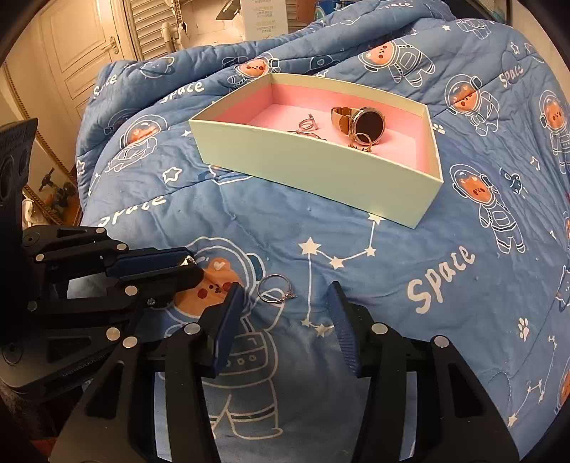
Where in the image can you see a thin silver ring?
[273, 289]

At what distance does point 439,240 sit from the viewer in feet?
0.436

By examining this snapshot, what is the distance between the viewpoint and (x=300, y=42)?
0.247 m

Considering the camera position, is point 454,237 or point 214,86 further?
point 214,86

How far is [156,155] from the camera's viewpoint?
201 mm

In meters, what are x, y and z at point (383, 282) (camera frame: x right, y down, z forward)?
(0.060, 0.032, 0.121)

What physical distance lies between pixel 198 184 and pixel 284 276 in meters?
0.113

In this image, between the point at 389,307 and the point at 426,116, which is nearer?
the point at 389,307

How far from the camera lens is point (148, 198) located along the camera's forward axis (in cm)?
17.1

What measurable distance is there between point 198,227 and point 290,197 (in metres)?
0.072

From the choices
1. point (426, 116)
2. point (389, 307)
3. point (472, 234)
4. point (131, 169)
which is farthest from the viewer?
point (131, 169)

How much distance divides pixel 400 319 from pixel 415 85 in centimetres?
30.7

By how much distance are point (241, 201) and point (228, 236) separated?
1.28 inches

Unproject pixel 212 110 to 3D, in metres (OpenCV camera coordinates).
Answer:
(-0.068, -0.112, 0.176)

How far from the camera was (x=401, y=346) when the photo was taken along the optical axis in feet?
0.205

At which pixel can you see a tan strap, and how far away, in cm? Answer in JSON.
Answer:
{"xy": [341, 120], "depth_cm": 19.6}

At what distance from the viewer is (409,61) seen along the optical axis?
19.9 centimetres

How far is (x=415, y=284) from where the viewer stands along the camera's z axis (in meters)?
0.117

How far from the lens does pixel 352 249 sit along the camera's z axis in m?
0.136
